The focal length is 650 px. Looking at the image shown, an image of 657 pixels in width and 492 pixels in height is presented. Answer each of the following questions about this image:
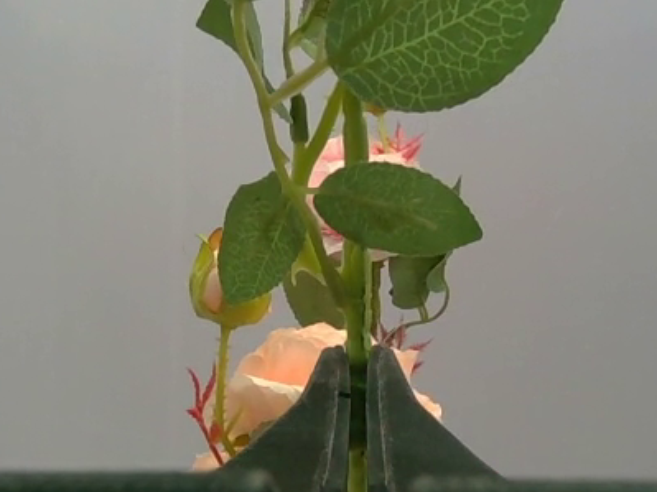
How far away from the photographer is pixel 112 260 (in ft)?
2.458

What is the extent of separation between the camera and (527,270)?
532 mm

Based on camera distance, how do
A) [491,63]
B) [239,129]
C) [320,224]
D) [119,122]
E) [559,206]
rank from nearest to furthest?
[491,63]
[320,224]
[559,206]
[239,129]
[119,122]

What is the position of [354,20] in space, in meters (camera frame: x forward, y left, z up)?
(0.109, -0.004, 0.037)

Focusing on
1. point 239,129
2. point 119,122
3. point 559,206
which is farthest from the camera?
point 119,122

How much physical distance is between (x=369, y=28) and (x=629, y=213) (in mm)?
448

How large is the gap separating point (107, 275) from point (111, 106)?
190 mm

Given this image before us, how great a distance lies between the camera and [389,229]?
0.129 meters

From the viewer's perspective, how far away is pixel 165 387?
718mm

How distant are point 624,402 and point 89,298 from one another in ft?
1.918

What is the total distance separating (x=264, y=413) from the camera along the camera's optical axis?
0.639 feet

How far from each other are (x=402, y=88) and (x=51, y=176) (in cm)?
76.0

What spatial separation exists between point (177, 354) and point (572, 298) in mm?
419

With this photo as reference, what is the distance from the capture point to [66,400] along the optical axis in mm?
790

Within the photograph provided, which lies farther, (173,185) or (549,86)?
(173,185)

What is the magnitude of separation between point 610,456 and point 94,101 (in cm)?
64.5

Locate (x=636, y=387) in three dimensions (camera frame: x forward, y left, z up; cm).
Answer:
(49.2, -24.4, -11.2)

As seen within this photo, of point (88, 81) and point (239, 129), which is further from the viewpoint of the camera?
point (88, 81)

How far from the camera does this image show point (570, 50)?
1.687ft

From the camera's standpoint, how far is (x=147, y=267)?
72.5 cm

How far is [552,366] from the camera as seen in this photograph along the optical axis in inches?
20.59

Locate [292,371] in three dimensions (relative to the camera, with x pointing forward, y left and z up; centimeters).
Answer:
(19.7, 1.1, -3.8)

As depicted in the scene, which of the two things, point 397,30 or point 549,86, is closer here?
point 397,30
